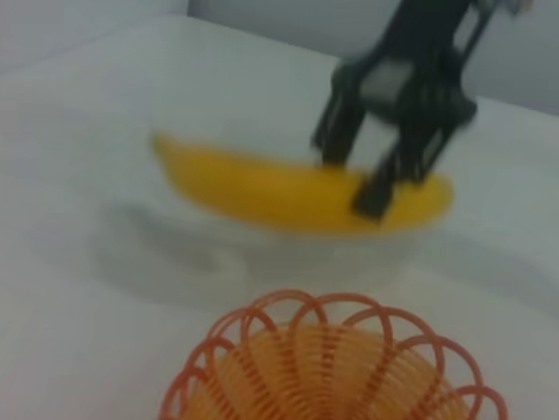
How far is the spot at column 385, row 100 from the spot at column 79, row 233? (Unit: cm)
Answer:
around 19.7 centimetres
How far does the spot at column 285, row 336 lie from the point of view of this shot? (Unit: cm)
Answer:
around 38.0 centimetres
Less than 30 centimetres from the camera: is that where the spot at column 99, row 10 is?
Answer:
no
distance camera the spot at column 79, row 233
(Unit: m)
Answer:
around 0.496 metres
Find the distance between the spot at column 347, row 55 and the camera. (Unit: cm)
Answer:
around 96.4 centimetres
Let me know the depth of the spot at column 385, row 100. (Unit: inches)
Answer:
around 16.5 inches
